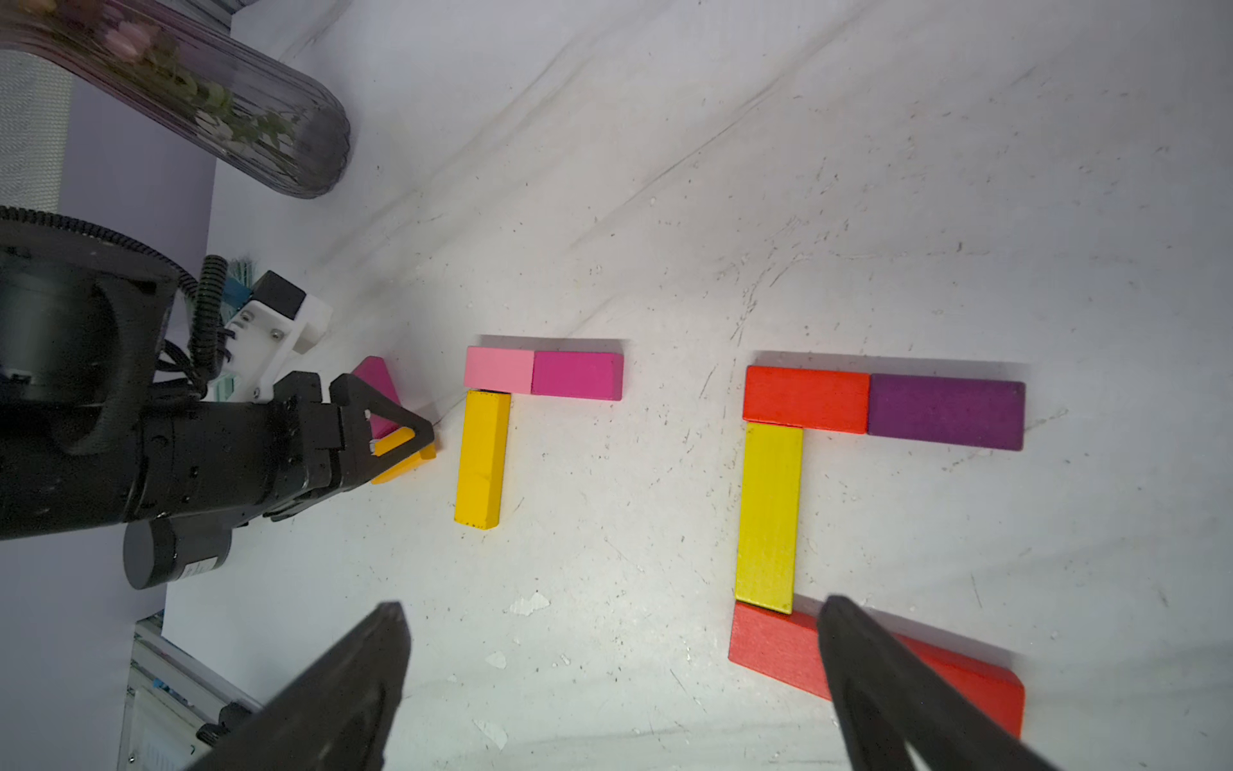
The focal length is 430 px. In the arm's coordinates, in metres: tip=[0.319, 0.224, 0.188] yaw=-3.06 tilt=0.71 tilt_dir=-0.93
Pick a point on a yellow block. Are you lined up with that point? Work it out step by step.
Yellow block: pixel (769, 518)
Going straight down, the gripper lands at: (735, 508)
Error right in the image: about 0.020 m
Error up in the image: about -0.002 m
Image right, in the arm's axes = (cos(yaw), sin(yaw)) = (cos(-3.06), sin(-3.06)) = (-0.997, -0.082)
Image up, in the arm's axes = (-sin(yaw), cos(yaw)) = (0.082, -0.997)
Move = error right * image right + error up * image up = 0.020 * (-0.997, -0.082) + (-0.002) * (0.082, -0.997) = (-0.020, 0.000) m
Target = tip + move = (0.319, 0.224) + (-0.020, 0.000) = (0.299, 0.224) m
Length of the move = sqrt((-0.020)^2 + 0.000^2) = 0.02000 m
Lined up (within 0.02 m)? 0.02000 >= 0.02, so no
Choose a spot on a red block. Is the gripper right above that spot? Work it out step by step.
Red block: pixel (807, 399)
Going straight down, the gripper lands at: (735, 508)
Error right in the image: about 0.041 m
Error up in the image: about 0.057 m
Image right, in the arm's axes = (cos(yaw), sin(yaw)) = (cos(-3.06), sin(-3.06)) = (-0.997, -0.082)
Image up, in the arm's axes = (-sin(yaw), cos(yaw)) = (0.082, -0.997)
Move = error right * image right + error up * image up = 0.041 * (-0.997, -0.082) + 0.057 * (0.082, -0.997) = (-0.036, -0.060) m
Target = tip + move = (0.319, 0.224) + (-0.036, -0.060) = (0.283, 0.164) m
Length of the move = sqrt((-0.036)^2 + (-0.060)^2) = 0.070 m
Lined up (within 0.02 m)? 0.070 >= 0.02, so no
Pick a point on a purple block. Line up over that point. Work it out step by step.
Purple block: pixel (945, 412)
Going straight down, the gripper lands at: (735, 508)
Error right in the image: about 0.099 m
Error up in the image: about 0.050 m
Image right, in the arm's axes = (cos(yaw), sin(yaw)) = (cos(-3.06), sin(-3.06)) = (-0.997, -0.082)
Image up, in the arm's axes = (-sin(yaw), cos(yaw)) = (0.082, -0.997)
Move = error right * image right + error up * image up = 0.099 * (-0.997, -0.082) + 0.050 * (0.082, -0.997) = (-0.095, -0.058) m
Target = tip + move = (0.319, 0.224) + (-0.095, -0.058) = (0.224, 0.166) m
Length of the move = sqrt((-0.095)^2 + (-0.058)^2) = 0.111 m
Lined up already (within 0.02 m)? 0.111 >= 0.02, so no
